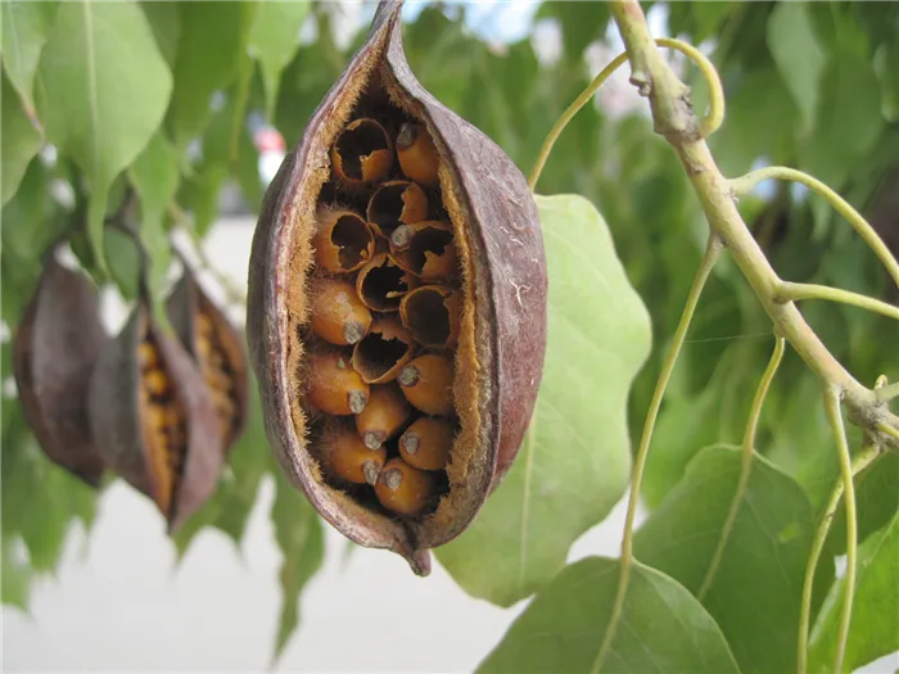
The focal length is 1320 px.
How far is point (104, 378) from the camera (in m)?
0.284
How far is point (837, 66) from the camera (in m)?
0.266
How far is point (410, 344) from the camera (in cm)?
19.2
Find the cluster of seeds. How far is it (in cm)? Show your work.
Location: (384, 316)
Edge pixels: (384, 104), (388, 509)
Span in pixels = √((388 − 384)² + (509 − 104)²) = 405 px
Physical span ≈ 5.9 cm
Depth = focal length × physical span / span in pixels = 1320 × 5.9 / 405 = 19.2 cm
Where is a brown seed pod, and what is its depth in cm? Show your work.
Location: (59, 366)
Edge pixels: (52, 250), (67, 469)
Span in pixels = √((67 − 52)² + (469 − 250)²) = 220 px
Physical span ≈ 4.9 cm
Depth = focal length × physical span / span in pixels = 1320 × 4.9 / 220 = 29.4 cm
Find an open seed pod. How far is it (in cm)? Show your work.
Location: (156, 419)
Edge pixels: (130, 316), (186, 519)
Span in pixels = √((186 − 130)² + (519 − 316)²) = 211 px
Physical span ≈ 4.6 cm
Depth = focal length × physical span / span in pixels = 1320 × 4.6 / 211 = 28.8 cm
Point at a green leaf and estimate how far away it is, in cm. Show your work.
Location: (564, 419)
Edge pixels: (510, 604), (599, 215)
Span in pixels = √((599 − 510)² + (604 − 215)²) = 399 px
Physical span ≈ 6.7 cm
Depth = focal length × physical span / span in pixels = 1320 × 6.7 / 399 = 22.2 cm
